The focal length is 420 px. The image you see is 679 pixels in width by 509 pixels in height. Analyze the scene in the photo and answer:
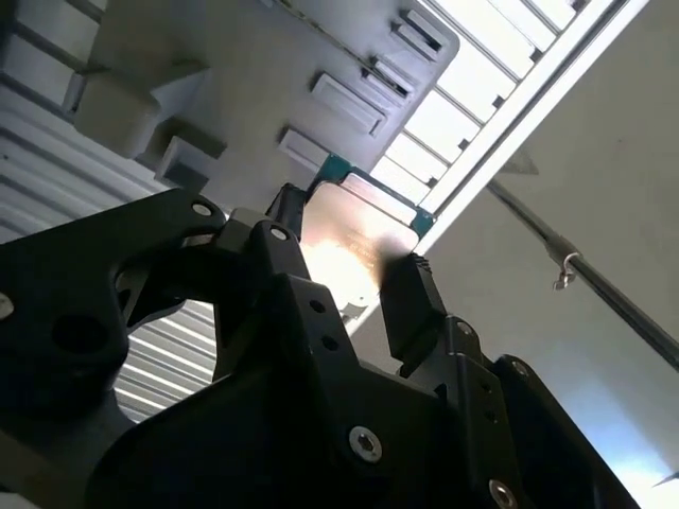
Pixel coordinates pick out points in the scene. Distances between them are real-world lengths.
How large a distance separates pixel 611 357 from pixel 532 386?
187.9cm

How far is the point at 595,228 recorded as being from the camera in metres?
1.34

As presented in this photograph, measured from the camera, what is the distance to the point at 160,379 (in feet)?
1.50

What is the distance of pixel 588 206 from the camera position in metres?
1.29

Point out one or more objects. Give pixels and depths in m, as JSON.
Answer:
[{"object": "cpu", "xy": [355, 227], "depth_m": 0.143}]

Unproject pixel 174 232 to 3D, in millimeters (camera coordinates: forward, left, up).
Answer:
(92, 36, 5)

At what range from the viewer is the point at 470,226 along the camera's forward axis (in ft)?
4.30

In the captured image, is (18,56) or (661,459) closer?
(18,56)

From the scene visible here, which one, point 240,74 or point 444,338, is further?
point 240,74

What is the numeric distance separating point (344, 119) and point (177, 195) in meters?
0.24

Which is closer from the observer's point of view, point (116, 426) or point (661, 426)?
point (116, 426)

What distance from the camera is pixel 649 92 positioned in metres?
1.14

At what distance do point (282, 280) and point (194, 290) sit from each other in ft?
0.09

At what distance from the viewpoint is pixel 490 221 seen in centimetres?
130.6

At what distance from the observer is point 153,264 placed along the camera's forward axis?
3.55 inches

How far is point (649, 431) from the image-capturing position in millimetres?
1865

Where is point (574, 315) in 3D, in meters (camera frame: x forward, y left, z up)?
(1.516, -0.859, -0.225)

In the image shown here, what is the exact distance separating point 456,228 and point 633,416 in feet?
4.31
